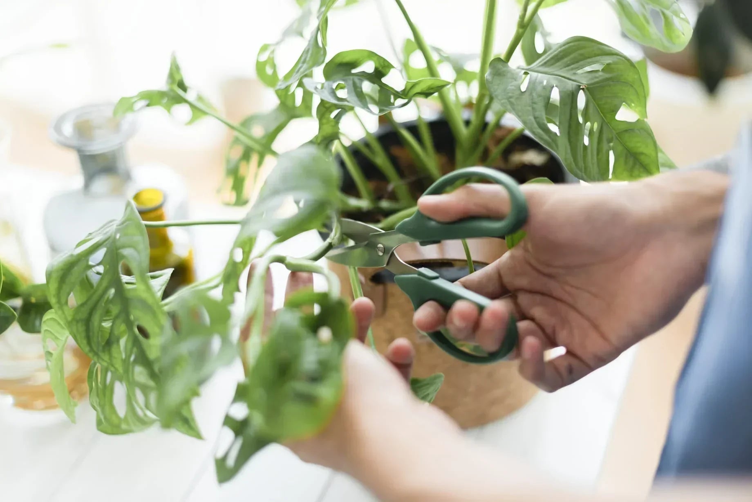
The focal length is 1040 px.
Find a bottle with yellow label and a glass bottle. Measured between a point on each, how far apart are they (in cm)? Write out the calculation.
Bottle with yellow label: pixel (165, 241), depth: about 85.6 cm
Glass bottle: pixel (103, 176), depth: about 87.0 cm
Offset in the image plane: about 7.7 cm
Depth offset = 87.0 - 85.6 = 1.4 cm
Distance = sqrt(offset in the image plane^2 + depth offset^2) = sqrt(7.7^2 + 1.4^2) = 7.8 cm
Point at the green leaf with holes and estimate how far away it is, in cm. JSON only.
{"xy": [117, 322], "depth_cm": 65.7}
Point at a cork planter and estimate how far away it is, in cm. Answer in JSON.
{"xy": [450, 263], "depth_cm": 75.9}
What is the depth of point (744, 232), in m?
0.564
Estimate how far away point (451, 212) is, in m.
0.653
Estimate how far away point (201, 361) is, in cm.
53.8
